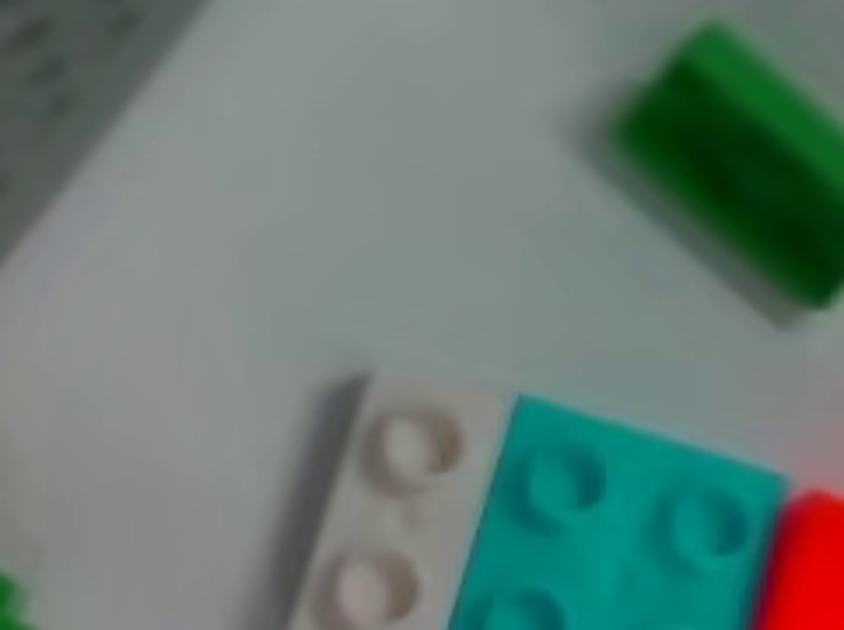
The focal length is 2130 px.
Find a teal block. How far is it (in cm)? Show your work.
Position in the image: (611, 593)
Endpoints: (478, 540), (750, 618)
Apparent size = √((750 - 478)² + (618 - 540)²) = 283 px
True size ≈ 3.0 cm
Distance from the camera = focal length · true size / apparent size = 2130 · 3.0 / 283 = 22.6 cm
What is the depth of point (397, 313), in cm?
23.6
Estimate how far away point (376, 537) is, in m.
0.22
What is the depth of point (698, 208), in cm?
24.1
